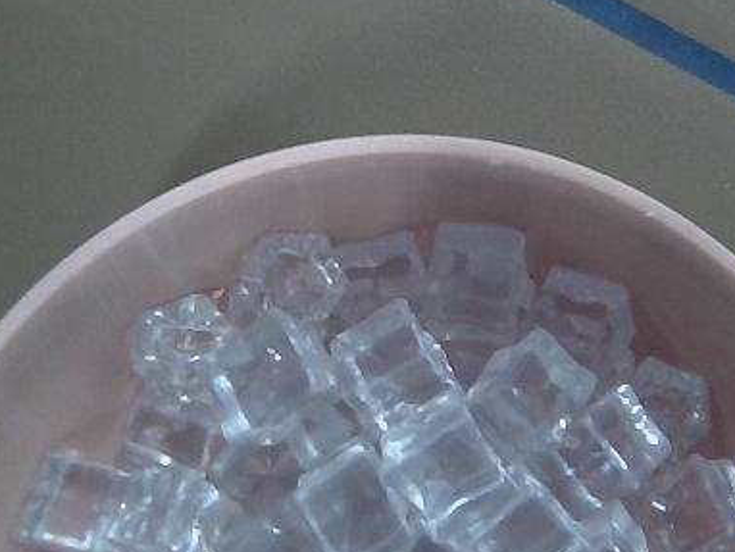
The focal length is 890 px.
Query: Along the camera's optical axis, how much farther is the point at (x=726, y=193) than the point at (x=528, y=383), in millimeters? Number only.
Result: 53
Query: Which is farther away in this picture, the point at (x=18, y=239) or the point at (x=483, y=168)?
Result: point at (x=18, y=239)
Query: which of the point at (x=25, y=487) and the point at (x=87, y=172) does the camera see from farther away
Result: point at (x=87, y=172)
